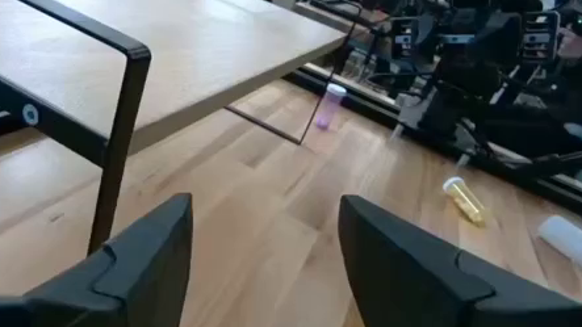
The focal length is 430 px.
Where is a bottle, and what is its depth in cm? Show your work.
Position in the image: (467, 202)
Endpoints: (448, 179), (484, 222)
Size in the image = √((484 - 448)² + (222 - 179)²) = 56 px
Actual size ≈ 6.5 cm
Depth = focal length × actual size / size in the image = 430 × 6.5 / 56 = 49.9 cm
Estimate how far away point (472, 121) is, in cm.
67.0
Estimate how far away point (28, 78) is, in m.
0.161
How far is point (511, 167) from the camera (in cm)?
64.7
